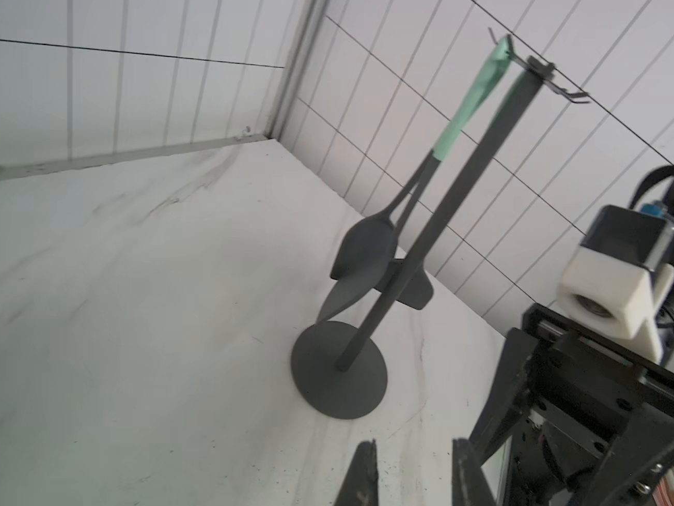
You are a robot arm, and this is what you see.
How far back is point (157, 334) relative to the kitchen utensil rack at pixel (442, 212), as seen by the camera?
10.5 cm

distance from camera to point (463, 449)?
8.3 cm

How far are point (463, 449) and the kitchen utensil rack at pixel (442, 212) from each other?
25.8 cm

